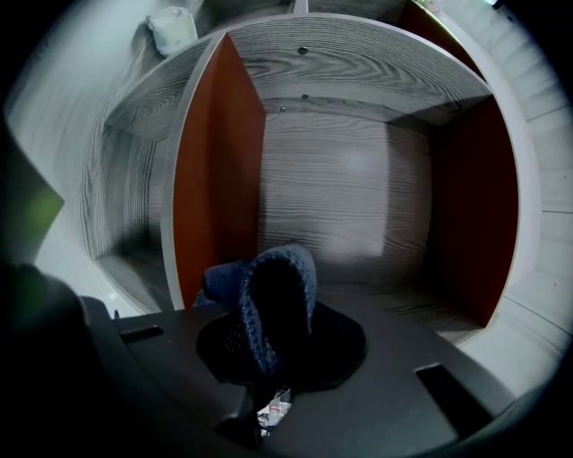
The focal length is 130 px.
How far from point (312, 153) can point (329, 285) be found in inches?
7.37

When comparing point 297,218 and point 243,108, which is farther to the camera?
point 297,218

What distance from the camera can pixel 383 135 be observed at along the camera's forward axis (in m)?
0.151

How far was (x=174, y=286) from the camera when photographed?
2.54 inches

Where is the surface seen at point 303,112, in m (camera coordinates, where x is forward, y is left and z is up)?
(0.161, -0.022, 0.163)

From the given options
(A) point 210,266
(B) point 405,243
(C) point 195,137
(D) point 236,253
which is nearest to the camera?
(C) point 195,137

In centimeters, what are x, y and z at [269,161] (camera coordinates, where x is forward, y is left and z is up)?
(17.7, 2.5, 8.9)

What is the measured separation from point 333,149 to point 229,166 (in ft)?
0.445

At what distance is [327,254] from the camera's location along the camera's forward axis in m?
0.178

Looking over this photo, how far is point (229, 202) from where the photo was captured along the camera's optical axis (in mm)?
121

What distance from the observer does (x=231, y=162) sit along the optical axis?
11.5 cm

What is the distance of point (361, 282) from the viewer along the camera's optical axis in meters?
0.173

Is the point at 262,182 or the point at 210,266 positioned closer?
the point at 210,266

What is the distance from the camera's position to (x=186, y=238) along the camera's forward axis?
0.074 meters

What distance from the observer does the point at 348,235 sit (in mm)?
172

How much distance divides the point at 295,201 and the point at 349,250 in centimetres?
10.0

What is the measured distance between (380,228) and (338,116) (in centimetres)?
17.0

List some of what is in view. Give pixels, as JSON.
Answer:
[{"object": "dark blue cloth", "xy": [276, 291]}]
